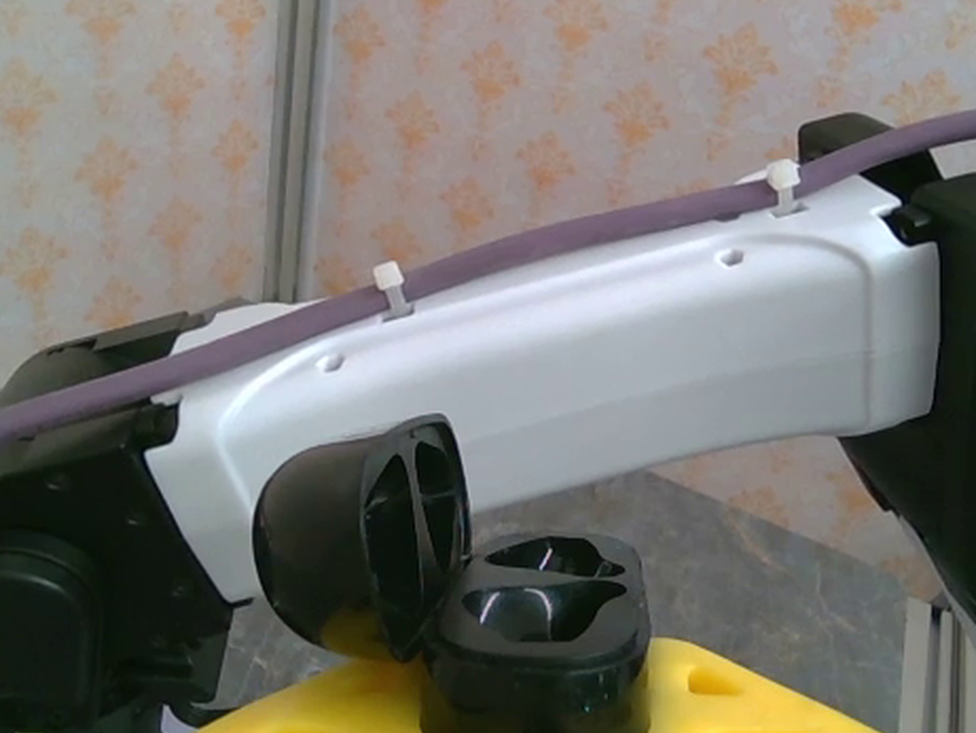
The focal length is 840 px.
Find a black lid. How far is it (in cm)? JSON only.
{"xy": [360, 537], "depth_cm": 6.6}
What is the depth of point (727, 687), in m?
0.08
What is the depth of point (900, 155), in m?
0.20
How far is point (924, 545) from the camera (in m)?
0.23
